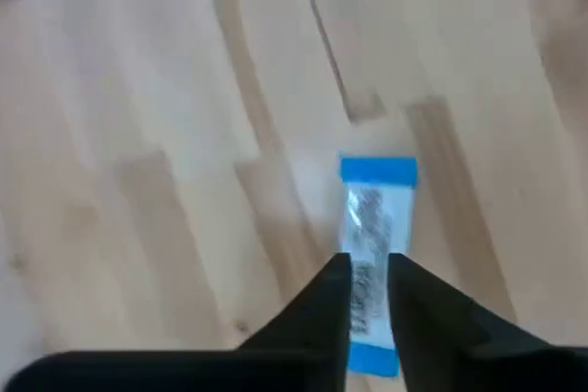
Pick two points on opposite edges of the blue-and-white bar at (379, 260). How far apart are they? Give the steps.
Physical size ~ 9.6 cm
Edges: (379, 157), (379, 376)
Size in pixels = 376 - 157 = 219 px
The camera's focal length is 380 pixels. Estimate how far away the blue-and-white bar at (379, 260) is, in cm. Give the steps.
Depth = focal length * physical size / size in pixels = 380 * 9.6 / 219 = 16.7 cm
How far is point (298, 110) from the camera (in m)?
0.175
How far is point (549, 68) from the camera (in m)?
0.165
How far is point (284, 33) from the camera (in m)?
0.174
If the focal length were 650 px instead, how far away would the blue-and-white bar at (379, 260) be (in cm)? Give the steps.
Depth = focal length * physical size / size in pixels = 650 * 9.6 / 219 = 28.5 cm
